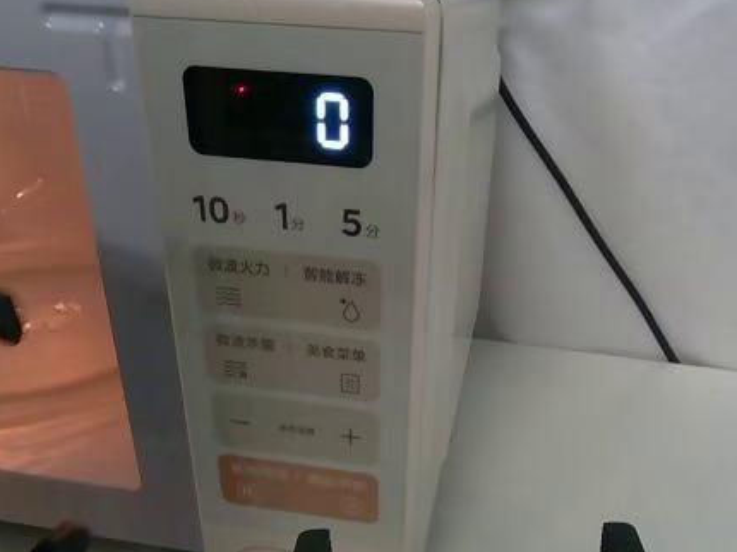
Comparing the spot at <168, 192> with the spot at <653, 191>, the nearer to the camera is the spot at <168, 192>.
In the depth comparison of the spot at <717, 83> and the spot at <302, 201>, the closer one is the spot at <302, 201>.
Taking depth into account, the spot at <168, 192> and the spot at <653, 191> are 0.351 m apart.
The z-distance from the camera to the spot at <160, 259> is 0.217 m.
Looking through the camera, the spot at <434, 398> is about 0.255 m away.
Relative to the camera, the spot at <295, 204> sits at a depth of 0.198 m.
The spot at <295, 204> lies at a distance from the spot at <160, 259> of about 0.050 m.
